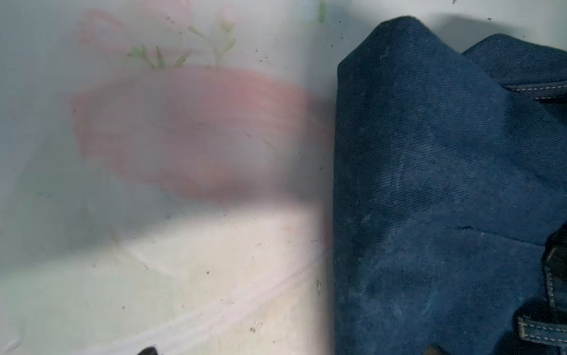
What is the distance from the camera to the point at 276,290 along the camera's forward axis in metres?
0.161

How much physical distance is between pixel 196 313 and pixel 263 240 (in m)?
0.054

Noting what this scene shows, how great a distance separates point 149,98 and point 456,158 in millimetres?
164

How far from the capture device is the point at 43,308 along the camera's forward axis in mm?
133

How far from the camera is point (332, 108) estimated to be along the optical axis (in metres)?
0.177

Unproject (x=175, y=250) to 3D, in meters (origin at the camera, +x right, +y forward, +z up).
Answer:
(-0.060, 0.149, -0.039)

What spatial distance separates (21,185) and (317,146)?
15.8 cm

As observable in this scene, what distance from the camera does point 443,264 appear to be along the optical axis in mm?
140

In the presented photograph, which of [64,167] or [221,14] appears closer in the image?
[64,167]

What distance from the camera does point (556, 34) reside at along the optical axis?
0.764 feet

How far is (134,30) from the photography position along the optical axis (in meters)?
0.152

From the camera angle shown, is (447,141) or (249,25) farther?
(249,25)

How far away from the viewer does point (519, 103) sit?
0.489 ft

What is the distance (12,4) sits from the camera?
0.458 ft

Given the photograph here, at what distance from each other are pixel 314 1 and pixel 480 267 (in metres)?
0.184

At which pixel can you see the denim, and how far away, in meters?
(453, 190), 0.130 meters

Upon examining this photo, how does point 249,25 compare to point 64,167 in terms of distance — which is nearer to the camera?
point 64,167

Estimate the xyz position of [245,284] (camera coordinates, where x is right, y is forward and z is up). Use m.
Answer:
(-0.023, 0.157, -0.061)
